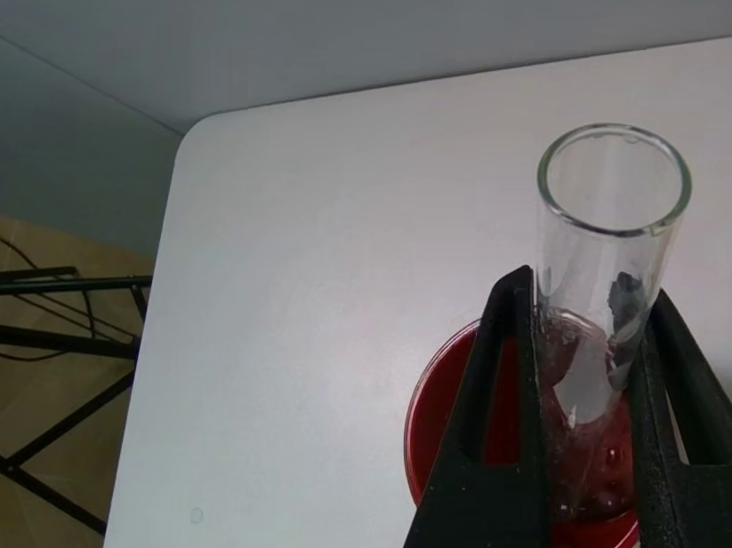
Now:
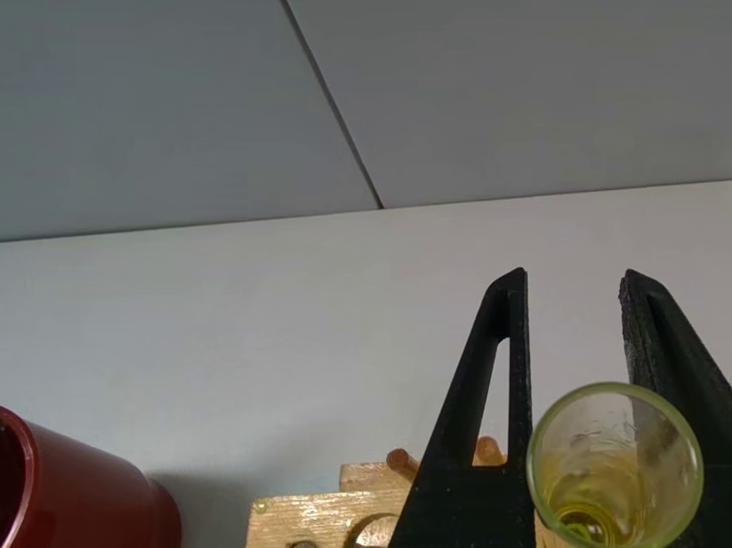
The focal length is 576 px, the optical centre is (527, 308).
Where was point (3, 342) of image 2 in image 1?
[377, 206]
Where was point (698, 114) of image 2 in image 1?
out of view
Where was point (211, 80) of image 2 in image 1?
out of view
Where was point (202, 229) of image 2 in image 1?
[561, 63]
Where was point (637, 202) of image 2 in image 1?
out of view
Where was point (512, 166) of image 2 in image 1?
out of view
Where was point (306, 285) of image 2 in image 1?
[716, 132]
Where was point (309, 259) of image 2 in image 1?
[713, 97]
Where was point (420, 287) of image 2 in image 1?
out of view
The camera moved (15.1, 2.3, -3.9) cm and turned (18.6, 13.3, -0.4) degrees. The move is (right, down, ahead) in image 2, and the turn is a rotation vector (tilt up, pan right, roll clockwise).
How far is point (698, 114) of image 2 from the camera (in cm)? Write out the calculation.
Match in image 1: out of view, so can't triangulate
Depth by eye ≈ 29.3 cm
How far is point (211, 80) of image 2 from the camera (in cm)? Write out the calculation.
Match in image 1: out of view, so can't triangulate
Depth by eye ≈ 26.4 cm
